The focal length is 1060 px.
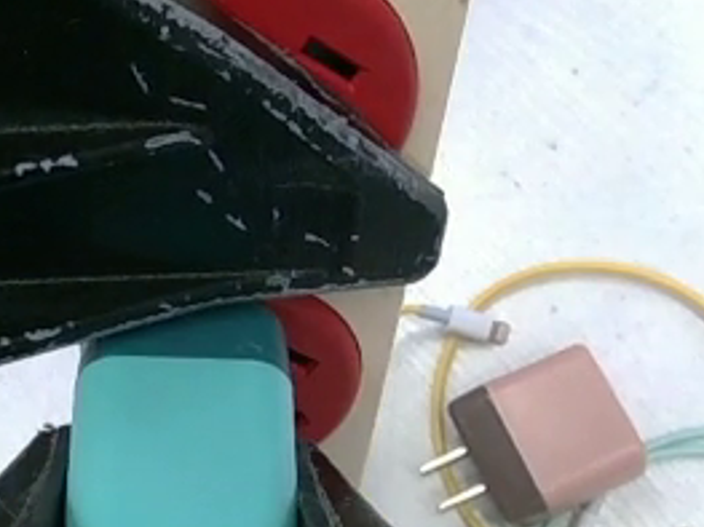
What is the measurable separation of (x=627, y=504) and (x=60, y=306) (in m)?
0.248

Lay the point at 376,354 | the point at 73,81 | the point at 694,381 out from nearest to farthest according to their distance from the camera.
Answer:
1. the point at 73,81
2. the point at 376,354
3. the point at 694,381

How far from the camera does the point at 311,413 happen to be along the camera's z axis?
0.498ft

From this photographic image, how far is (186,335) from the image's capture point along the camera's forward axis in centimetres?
12.9

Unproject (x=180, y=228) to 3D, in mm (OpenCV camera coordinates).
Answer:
(-20, -4, 123)

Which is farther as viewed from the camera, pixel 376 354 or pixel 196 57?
pixel 376 354

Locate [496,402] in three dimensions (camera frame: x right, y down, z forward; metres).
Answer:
(0.041, 0.041, 0.316)

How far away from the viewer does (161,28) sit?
10.5cm

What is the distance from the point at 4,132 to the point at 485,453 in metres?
0.229

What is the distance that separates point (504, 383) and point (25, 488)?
220 mm

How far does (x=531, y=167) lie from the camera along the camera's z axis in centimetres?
36.7

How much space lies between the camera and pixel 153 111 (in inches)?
4.43

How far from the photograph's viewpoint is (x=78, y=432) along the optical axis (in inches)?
4.60

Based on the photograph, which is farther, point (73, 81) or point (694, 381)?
point (694, 381)

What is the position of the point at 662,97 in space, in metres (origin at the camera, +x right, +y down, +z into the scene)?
(0.100, -0.054, 0.368)

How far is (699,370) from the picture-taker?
1.112ft

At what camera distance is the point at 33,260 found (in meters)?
0.120

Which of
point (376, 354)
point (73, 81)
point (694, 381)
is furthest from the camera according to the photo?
point (694, 381)

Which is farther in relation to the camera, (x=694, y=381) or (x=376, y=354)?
(x=694, y=381)

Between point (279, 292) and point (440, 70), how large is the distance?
3.3 cm

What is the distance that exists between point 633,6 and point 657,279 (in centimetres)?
9.8

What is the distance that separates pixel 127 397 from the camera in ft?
0.397

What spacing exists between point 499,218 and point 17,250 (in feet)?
0.852
